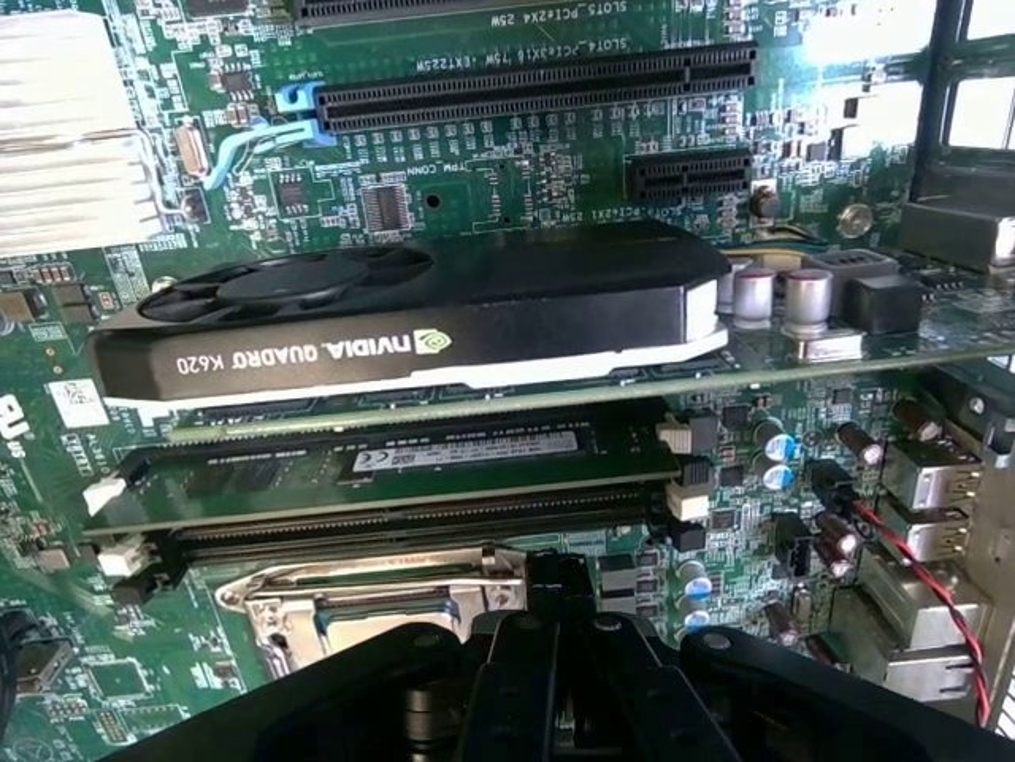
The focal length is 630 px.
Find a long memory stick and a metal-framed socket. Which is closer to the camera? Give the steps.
Long memory stick: pixel (395, 461), depth ≈ 15.0 cm
Metal-framed socket: pixel (284, 591), depth ≈ 18.3 cm
Depths: 15.0 < 18.3
Closer: long memory stick
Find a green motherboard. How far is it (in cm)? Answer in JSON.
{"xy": [825, 145], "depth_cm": 14.1}
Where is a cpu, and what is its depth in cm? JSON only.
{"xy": [389, 610], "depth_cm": 18.6}
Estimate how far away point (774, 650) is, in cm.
9.8
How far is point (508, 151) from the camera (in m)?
0.14
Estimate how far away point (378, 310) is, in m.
0.08
